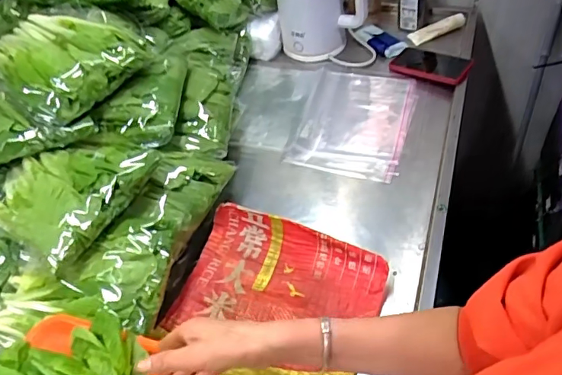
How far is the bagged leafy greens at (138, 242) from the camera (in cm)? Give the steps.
Endpoints: (212, 158), (125, 326)
True size ≈ 26.8 cm
Size in the image = sqrt((212 - 125)^2 + (326 - 158)^2) = 189 px
Focal length ≈ 480 px
Distance from the camera = focal length * true size / size in the image = 480 * 26.8 / 189 = 68.1 cm
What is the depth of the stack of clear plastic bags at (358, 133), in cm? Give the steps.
Endpoints: (301, 111), (407, 135)
True size ≈ 21.0 cm
Size in the image = sqrt((407 - 301)^2 + (135 - 111)^2) = 109 px
Distance from the camera = focal length * true size / size in the image = 480 * 21.0 / 109 = 92.5 cm
